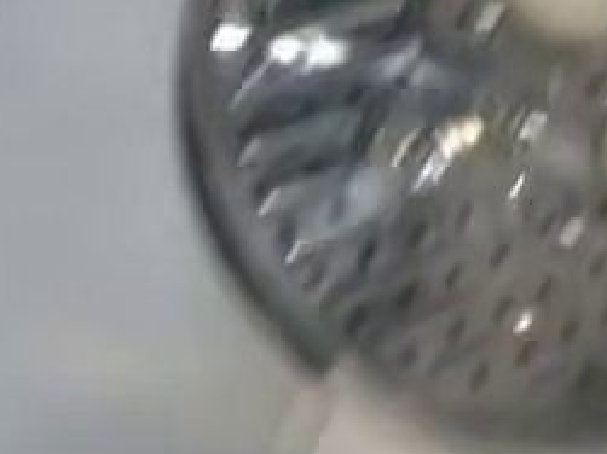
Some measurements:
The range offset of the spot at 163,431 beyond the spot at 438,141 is 11.7cm.
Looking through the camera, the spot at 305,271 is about 33.8cm away.
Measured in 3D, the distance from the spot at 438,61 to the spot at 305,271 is 11.2cm.
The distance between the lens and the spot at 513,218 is 34.9cm.
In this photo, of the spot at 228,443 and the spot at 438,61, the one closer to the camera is the spot at 438,61.
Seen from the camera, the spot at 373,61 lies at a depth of 35.8cm.
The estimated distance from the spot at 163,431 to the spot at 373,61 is 24.8cm.
